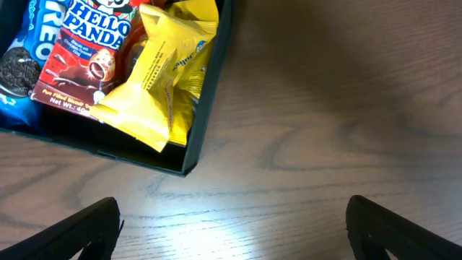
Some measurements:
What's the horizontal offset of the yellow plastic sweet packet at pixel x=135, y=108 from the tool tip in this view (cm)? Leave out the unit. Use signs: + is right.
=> -7.4
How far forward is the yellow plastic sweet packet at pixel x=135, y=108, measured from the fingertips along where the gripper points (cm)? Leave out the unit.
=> 10.2
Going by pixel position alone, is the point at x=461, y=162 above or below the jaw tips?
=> above
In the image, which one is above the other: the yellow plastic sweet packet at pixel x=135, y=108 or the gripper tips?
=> the yellow plastic sweet packet at pixel x=135, y=108
